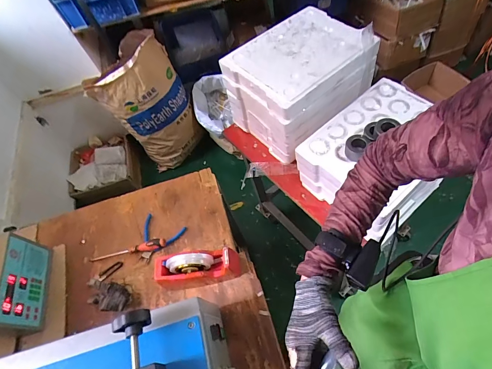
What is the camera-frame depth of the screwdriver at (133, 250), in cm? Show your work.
Edge pixels: (91, 262), (164, 239)
True size across the view: about 21.9 cm
Size in pixels = sqrt((164 - 91)^2 + (262 - 239)^2) = 77 px
Focal length: about 300 px
Depth = focal length * true size / size in pixels = 300 * 21.9 / 77 = 85.3 cm
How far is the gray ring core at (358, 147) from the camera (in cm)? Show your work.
Edge pixels: (364, 134), (347, 158)
True size across the view: about 7.3 cm
Size in pixels = sqrt((364 - 347)^2 + (158 - 134)^2) = 29 px
Depth = focal length * true size / size in pixels = 300 * 7.3 / 29 = 75.5 cm
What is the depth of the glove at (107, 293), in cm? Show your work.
Edge pixels: (87, 300), (131, 300)
True size across the view: about 11.4 cm
Size in pixels = 131 - 87 = 44 px
Depth = focal length * true size / size in pixels = 300 * 11.4 / 44 = 77.7 cm
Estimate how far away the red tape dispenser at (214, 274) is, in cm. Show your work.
Edge pixels: (153, 275), (240, 261)
True size across the view: about 23.1 cm
Size in pixels = sqrt((240 - 153)^2 + (275 - 261)^2) = 88 px
Depth = focal length * true size / size in pixels = 300 * 23.1 / 88 = 78.8 cm
